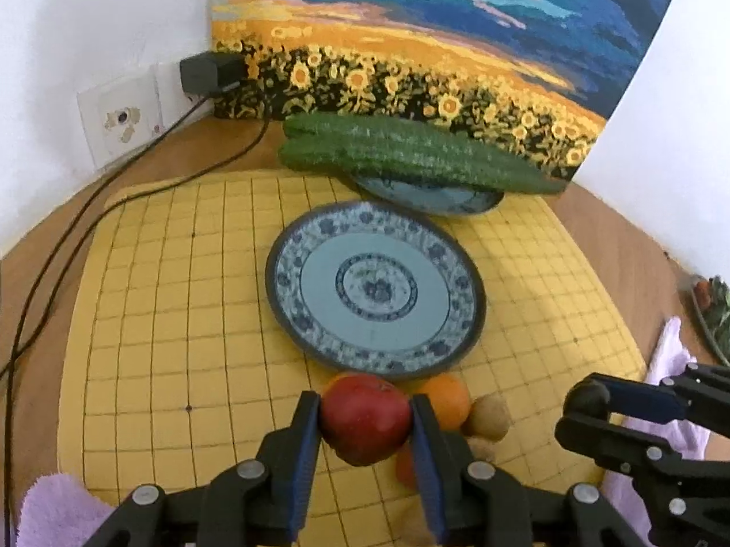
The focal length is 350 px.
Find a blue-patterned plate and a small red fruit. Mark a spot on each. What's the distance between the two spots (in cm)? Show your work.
Blue-patterned plate: at (371, 289), depth ≈ 23.6 cm
Small red fruit: at (364, 416), depth ≈ 10.1 cm
Gap across the image ≈ 4.6 cm
Depth gap = 23.6 - 10.1 = 13.5 cm
Total distance = √(gap across the image² + depth gap²) = √(4.6² + 13.5²) = 14.3 cm
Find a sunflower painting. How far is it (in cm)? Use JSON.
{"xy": [512, 34], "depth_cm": 26.2}
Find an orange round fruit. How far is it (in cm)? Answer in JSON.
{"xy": [448, 396], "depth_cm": 17.3}
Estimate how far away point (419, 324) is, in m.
0.227
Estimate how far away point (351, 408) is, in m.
0.102
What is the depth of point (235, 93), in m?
0.332
